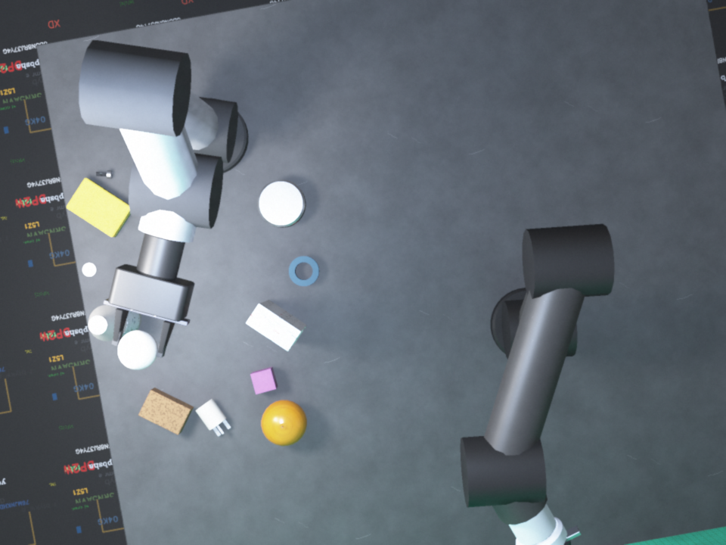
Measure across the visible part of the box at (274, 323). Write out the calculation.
Physical span ~ 8.3 cm
Edges: (255, 310), (297, 338)
Apparent span = sqrt((297 - 255)**2 + (338 - 310)**2) = 50 px
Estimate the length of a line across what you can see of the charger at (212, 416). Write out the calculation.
Physical span ~ 6.3 cm
Edges: (203, 404), (224, 432)
Apparent span = sqrt((224 - 203)**2 + (432 - 404)**2) = 35 px
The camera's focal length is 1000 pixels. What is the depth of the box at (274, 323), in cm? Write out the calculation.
Depth = focal length * physical span / apparent span = 1000 * 8.3 / 50 = 166.0 cm
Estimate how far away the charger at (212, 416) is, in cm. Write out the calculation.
Depth = focal length * physical span / apparent span = 1000 * 6.3 / 35 = 180.0 cm
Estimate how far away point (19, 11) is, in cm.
256.0
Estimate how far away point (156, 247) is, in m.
1.40
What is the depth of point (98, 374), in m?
1.81
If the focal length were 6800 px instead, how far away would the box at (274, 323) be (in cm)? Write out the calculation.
Depth = focal length * physical span / apparent span = 6800 * 8.3 / 50 = 1128.8 cm
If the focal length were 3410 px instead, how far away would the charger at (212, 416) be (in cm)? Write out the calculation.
Depth = focal length * physical span / apparent span = 3410 * 6.3 / 35 = 613.8 cm
